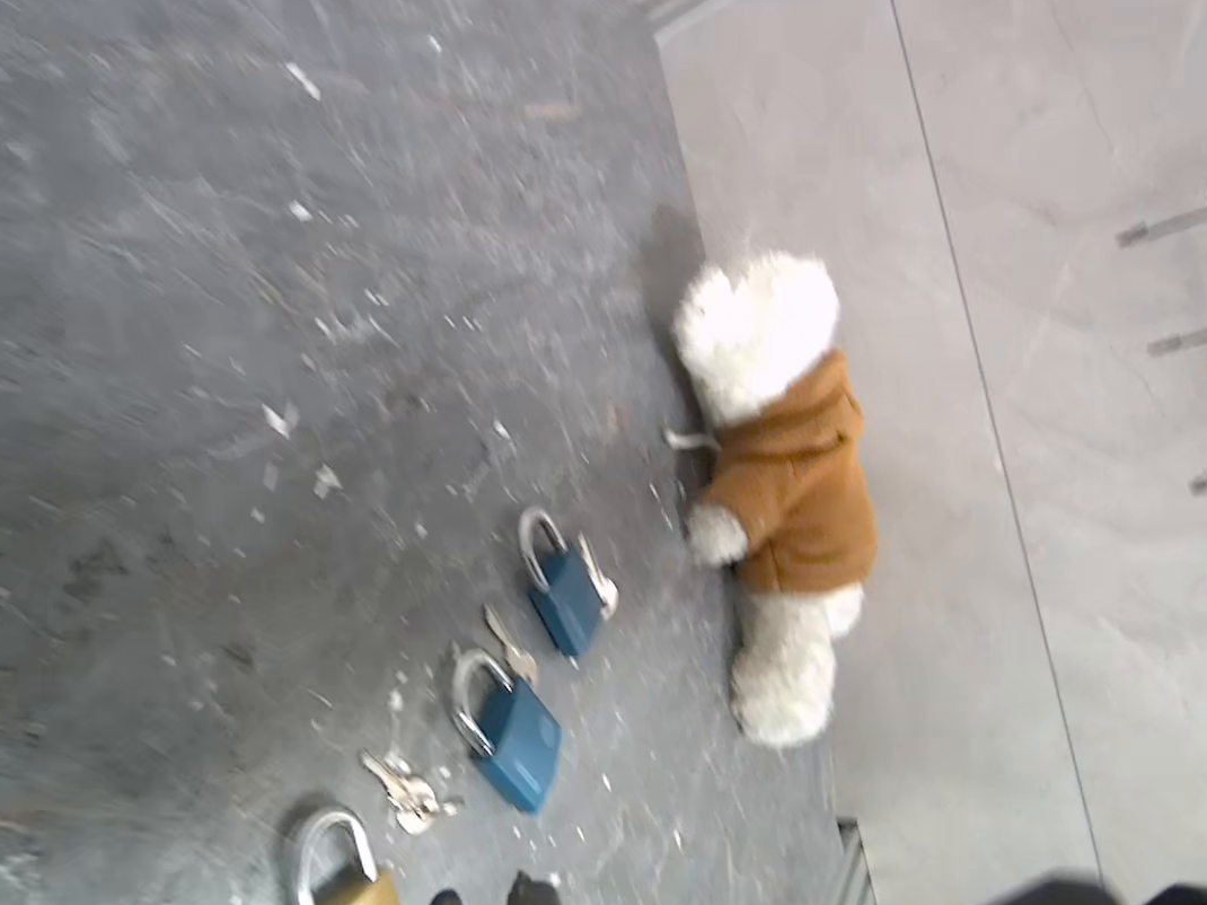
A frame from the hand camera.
**Is the blue padlock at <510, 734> under 60 mm wide? Reply YES or NO.**
YES

**With respect to the key at <517, 658>, what is the relative position of the blue padlock at <510, 734> along the camera's left/right, up/down and forward/back axes? Measure in mm.**
3 mm left, 20 mm down and 35 mm back

